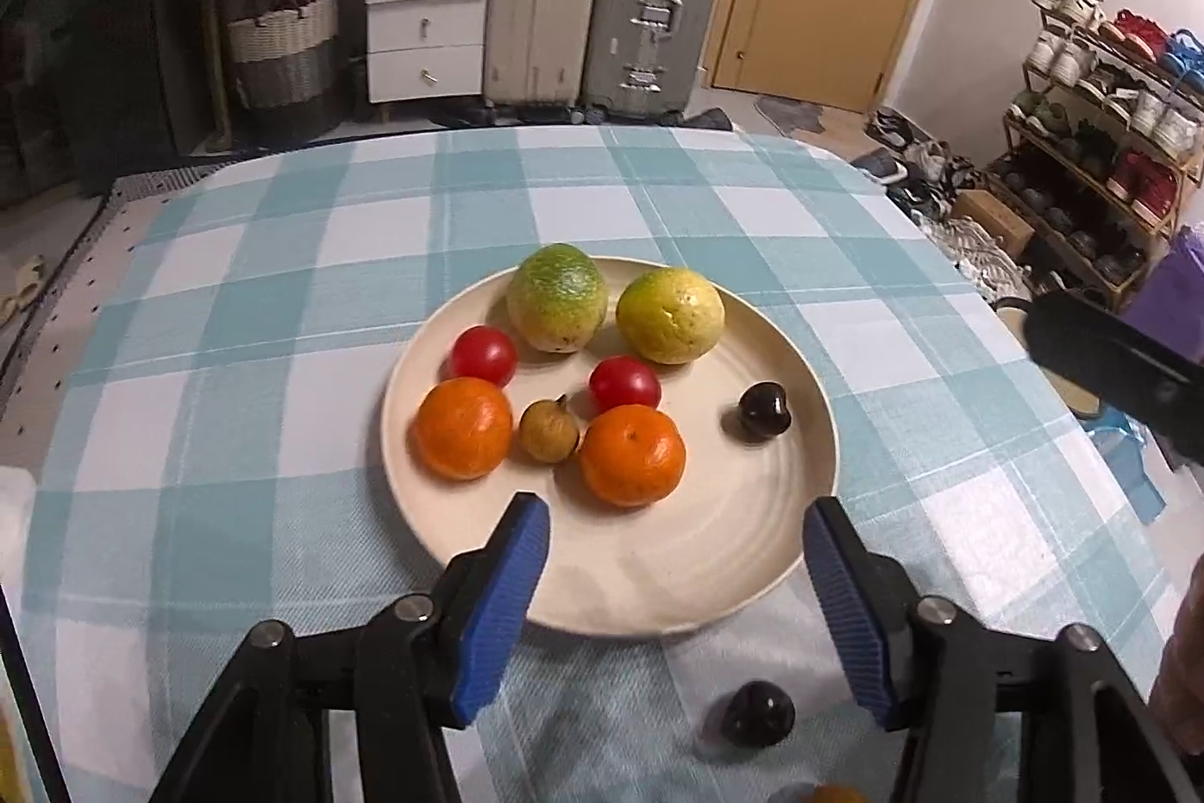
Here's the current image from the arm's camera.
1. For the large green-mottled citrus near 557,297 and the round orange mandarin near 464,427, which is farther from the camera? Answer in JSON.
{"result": "large green-mottled citrus"}
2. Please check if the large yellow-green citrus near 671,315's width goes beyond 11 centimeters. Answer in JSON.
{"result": false}
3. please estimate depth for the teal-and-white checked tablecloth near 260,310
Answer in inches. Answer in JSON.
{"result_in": 9.6}
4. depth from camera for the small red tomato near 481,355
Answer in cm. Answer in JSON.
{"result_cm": 22.0}
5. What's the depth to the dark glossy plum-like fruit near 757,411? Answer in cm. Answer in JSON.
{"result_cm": 24.2}
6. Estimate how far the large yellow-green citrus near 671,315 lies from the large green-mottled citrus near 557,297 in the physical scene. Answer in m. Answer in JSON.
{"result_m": 0.052}
